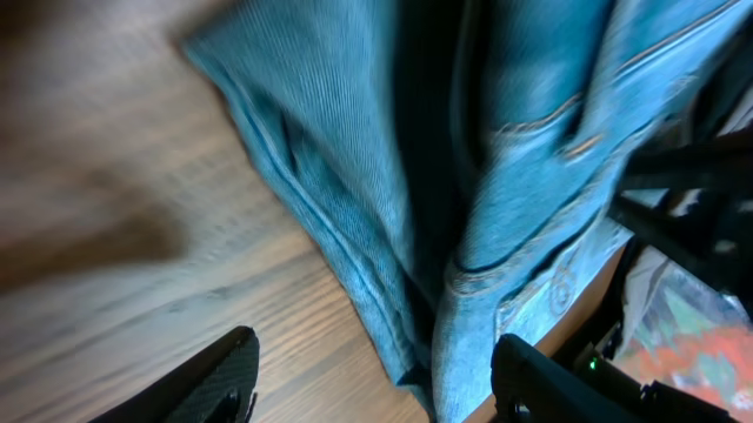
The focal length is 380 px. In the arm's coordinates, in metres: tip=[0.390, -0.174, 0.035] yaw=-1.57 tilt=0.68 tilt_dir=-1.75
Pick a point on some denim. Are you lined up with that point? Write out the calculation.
Denim: pixel (477, 209)
Going straight down, the gripper lands at: (287, 255)
Offset right in the image ~ 0.051 m
Offset up in the image ~ 0.015 m
Image right, in the arm's axes = (cos(yaw), sin(yaw)) = (cos(-1.57), sin(-1.57)) = (0.001, -1.000)
Image up, in the arm's axes = (-sin(yaw), cos(yaw)) = (1.000, 0.001)
Move = offset right * image right + offset up * image up = 0.051 * (0.001, -1.000) + 0.015 * (1.000, 0.001) = (0.015, -0.051) m
Target = tip + move = (0.390, -0.174) + (0.015, -0.051) = (0.405, -0.225) m
Length of the move = sqrt(0.015**2 + (-0.051)**2) = 0.053 m
Lined up (within 0.02 m)? 0.053 >= 0.02, so no
